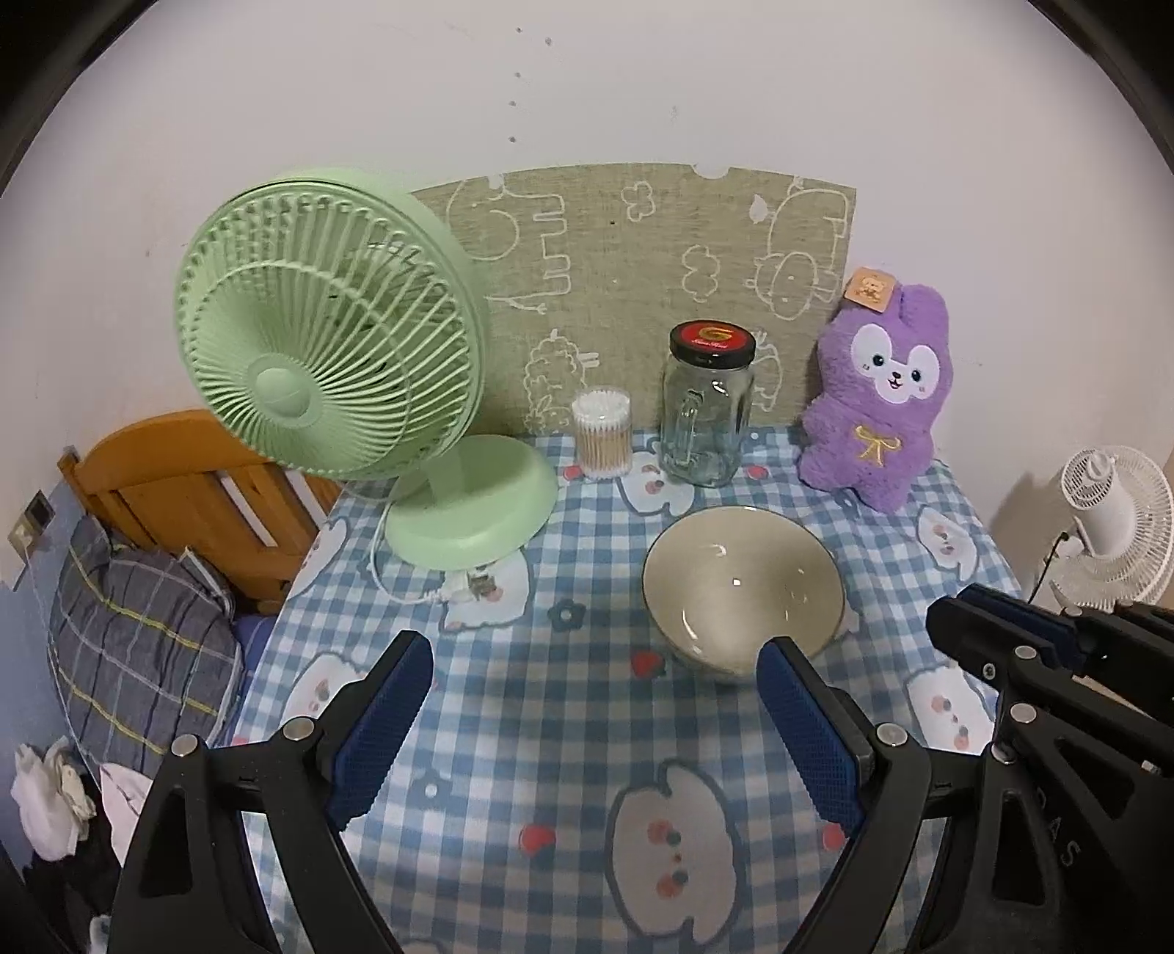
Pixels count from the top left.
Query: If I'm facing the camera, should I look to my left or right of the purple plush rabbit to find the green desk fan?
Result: Right.
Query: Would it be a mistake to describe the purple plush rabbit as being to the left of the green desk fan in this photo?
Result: Yes.
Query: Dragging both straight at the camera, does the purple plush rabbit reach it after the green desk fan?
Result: Yes.
